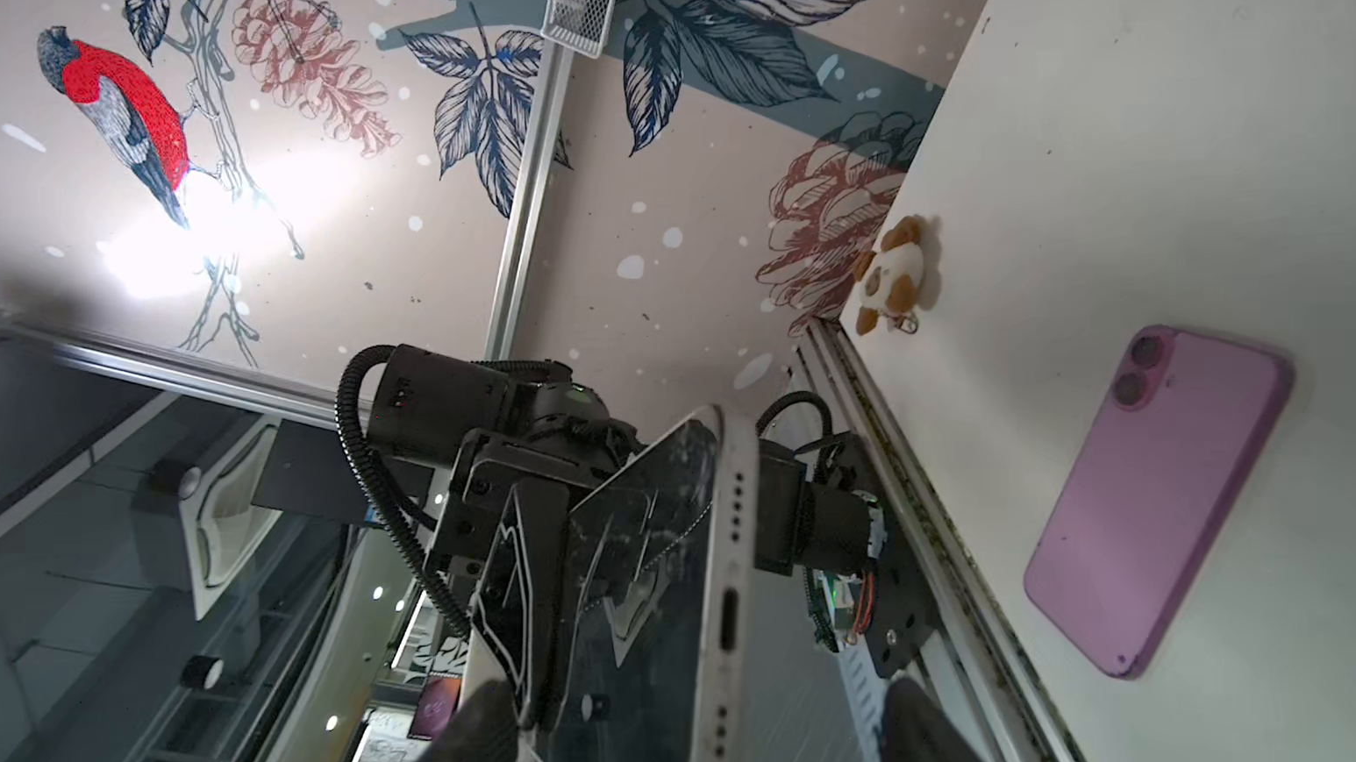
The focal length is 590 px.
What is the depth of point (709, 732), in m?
0.08
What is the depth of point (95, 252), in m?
0.67
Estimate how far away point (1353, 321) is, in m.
0.22
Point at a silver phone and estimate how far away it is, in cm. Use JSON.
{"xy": [638, 752], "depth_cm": 9.9}
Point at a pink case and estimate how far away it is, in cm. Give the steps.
Location: (1169, 452)
Edges: (1069, 638), (1223, 341)
Apparent size = √((1223 - 1069)² + (638 - 341)²) = 335 px
Real size ≈ 14.4 cm
Depth = focal length × real size / apparent size = 590 × 14.4 / 335 = 25.4 cm
